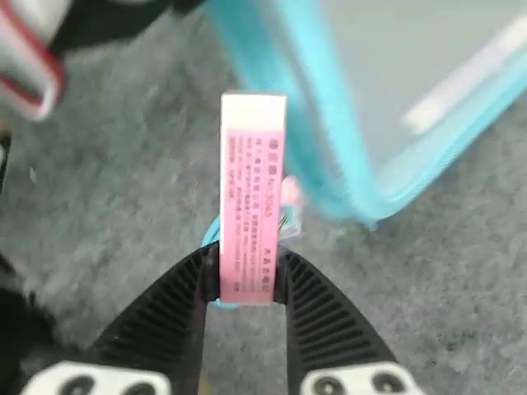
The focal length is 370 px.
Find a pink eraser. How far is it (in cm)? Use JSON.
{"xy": [253, 118], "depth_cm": 10.0}
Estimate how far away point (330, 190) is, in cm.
22.3
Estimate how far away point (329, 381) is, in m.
0.076
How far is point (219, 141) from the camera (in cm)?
21.2
